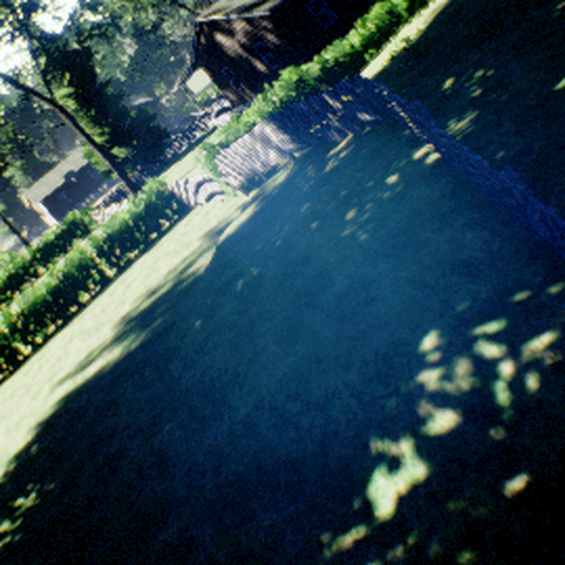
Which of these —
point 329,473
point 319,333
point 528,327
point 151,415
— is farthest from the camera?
point 151,415

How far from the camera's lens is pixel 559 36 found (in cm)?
1013

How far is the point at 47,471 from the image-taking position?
14.5m

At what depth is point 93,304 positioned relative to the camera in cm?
2621

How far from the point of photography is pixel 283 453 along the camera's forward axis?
896 cm

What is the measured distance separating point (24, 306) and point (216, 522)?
65.8 ft

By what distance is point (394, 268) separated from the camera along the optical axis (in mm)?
9656

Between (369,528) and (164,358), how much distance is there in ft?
27.9

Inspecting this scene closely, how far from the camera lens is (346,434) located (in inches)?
323

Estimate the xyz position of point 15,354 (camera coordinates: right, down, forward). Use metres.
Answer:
(-10.49, 2.81, 26.48)

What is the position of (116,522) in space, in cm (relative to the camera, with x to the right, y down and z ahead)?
(-252, 346, 1076)

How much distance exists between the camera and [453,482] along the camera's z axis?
6768 mm

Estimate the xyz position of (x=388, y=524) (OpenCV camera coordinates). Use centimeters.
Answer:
(93, 215, 707)

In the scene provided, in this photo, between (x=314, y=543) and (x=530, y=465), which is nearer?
(x=530, y=465)

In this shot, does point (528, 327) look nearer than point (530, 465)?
No

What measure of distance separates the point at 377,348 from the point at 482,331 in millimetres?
1510

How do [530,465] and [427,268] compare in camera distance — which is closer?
[530,465]

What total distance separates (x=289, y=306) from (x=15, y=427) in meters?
11.3

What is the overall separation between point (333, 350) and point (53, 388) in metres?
12.9

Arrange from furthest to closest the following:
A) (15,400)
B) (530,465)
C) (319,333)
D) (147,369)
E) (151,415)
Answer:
1. (15,400)
2. (147,369)
3. (151,415)
4. (319,333)
5. (530,465)

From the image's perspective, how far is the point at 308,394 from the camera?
918 cm

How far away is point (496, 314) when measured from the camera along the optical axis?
7515mm

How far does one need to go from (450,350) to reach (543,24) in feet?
20.7
